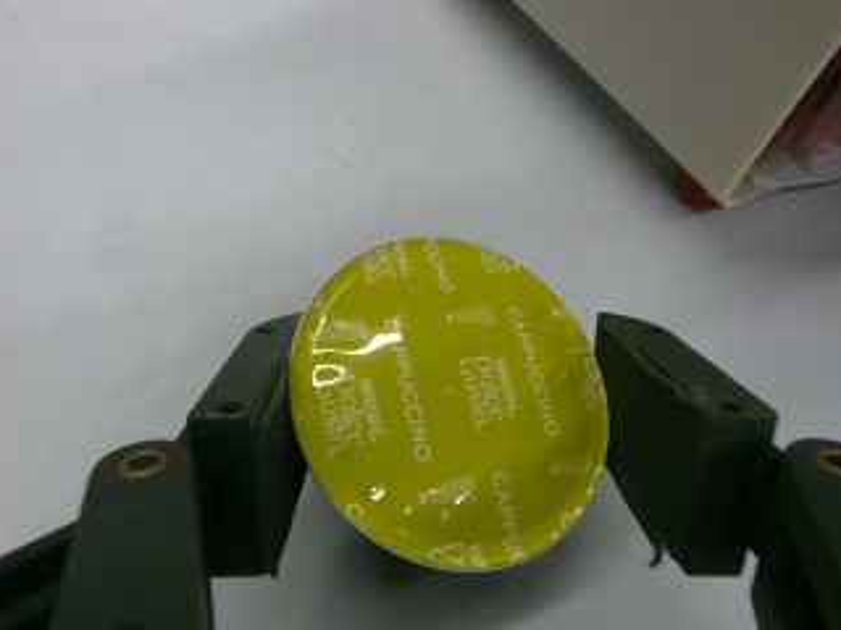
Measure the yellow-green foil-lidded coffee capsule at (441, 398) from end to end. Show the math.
True size ≈ 5.0 cm
Edges: (327, 284), (571, 527)
Size in pixels = √((571 - 327)² + (527 - 284)²) = 344 px
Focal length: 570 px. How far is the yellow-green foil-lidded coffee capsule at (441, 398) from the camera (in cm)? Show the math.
Depth = focal length · true size / size in pixels = 570 · 5.0 / 344 = 8.3 cm
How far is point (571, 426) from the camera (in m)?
0.084
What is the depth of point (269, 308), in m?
0.138
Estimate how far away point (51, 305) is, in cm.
13.8
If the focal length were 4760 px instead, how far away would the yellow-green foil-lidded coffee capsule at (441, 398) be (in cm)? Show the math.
Depth = focal length · true size / size in pixels = 4760 · 5.0 / 344 = 69.2 cm
